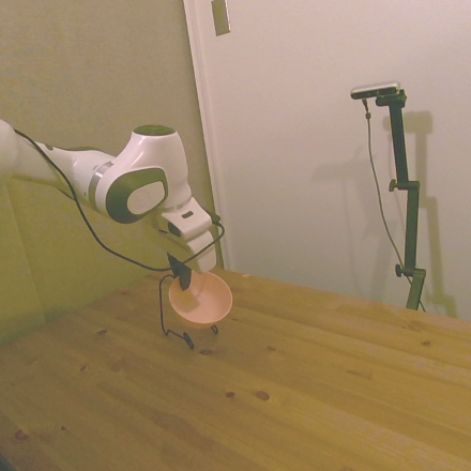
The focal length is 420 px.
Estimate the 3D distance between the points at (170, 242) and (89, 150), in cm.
22.0
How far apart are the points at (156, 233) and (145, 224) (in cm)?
4.2
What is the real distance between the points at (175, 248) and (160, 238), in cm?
5.0
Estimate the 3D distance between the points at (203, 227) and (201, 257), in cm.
5.3
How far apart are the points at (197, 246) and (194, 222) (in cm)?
4.3
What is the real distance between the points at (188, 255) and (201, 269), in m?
0.037
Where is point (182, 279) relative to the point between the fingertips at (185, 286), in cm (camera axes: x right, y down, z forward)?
-0.3, -1.8, -2.8
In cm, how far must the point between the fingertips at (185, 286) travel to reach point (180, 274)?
4.4
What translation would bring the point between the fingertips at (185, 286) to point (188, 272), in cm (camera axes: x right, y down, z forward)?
1.0, -3.3, -2.9
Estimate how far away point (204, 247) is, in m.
0.731
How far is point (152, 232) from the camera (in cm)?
83.7
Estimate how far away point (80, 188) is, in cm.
66.5
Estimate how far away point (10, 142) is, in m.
0.487
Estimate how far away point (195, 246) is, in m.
0.718
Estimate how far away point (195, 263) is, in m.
0.749
